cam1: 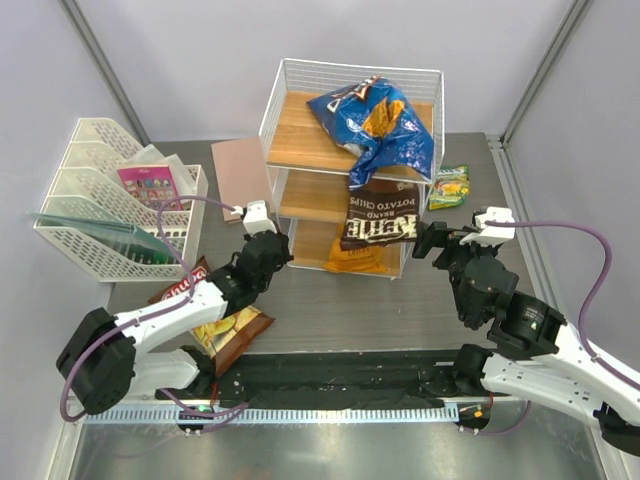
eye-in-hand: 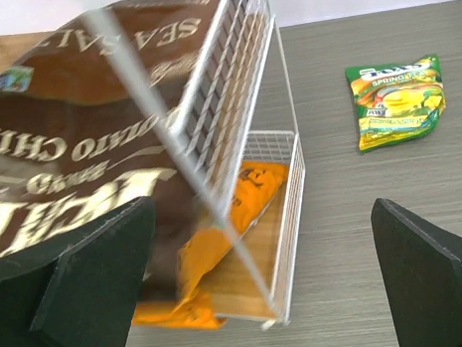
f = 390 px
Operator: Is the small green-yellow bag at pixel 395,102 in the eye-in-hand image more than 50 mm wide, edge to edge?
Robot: yep
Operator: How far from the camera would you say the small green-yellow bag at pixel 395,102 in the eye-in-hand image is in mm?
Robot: Estimated at 519 mm.
